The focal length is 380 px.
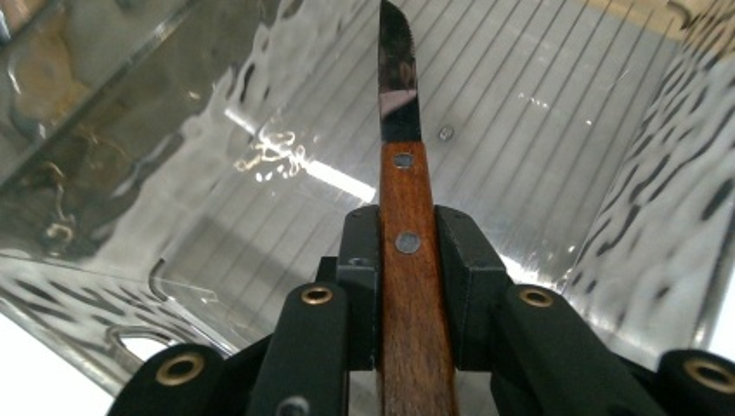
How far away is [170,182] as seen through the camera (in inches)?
5.57

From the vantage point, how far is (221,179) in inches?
6.81

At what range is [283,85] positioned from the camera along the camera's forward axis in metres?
0.175

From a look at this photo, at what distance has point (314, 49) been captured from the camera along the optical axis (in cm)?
18.2

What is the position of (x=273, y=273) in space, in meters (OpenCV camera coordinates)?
(-0.040, 0.028, 0.161)

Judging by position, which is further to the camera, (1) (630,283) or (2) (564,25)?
(2) (564,25)

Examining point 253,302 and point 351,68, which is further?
point 351,68

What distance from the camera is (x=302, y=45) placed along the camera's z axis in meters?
0.171

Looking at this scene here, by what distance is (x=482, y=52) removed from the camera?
0.189 meters

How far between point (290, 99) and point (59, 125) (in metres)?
0.104

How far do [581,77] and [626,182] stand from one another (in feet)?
0.201

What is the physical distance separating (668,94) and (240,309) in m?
0.207

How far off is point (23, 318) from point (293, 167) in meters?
0.110

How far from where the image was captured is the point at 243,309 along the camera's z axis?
0.157 meters

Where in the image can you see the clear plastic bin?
[553,111]

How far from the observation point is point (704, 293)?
8.4 centimetres

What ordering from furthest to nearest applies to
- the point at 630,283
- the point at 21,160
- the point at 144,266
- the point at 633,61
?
the point at 633,61 > the point at 144,266 > the point at 630,283 > the point at 21,160

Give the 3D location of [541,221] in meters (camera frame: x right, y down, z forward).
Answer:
(0.075, 0.006, 0.162)
